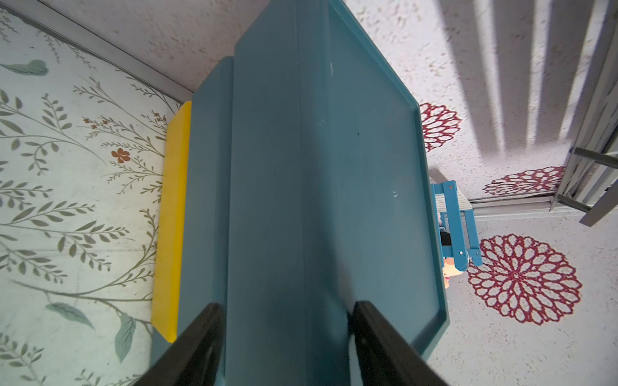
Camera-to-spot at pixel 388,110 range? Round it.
about 17 centimetres
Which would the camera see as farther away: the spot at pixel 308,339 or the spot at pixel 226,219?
the spot at pixel 226,219
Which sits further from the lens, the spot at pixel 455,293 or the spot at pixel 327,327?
the spot at pixel 455,293
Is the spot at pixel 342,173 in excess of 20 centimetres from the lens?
no
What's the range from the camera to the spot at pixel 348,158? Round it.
about 12 centimetres
